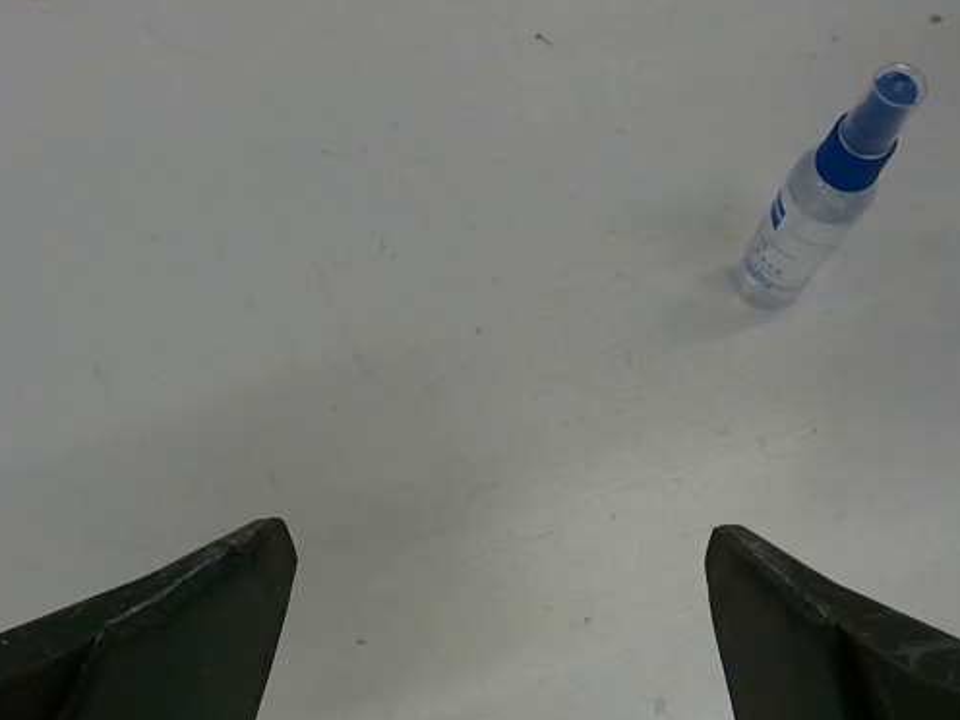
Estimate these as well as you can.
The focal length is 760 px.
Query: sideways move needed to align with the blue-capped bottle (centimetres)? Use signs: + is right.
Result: +11.3
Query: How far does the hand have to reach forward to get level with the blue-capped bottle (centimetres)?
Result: 16.2
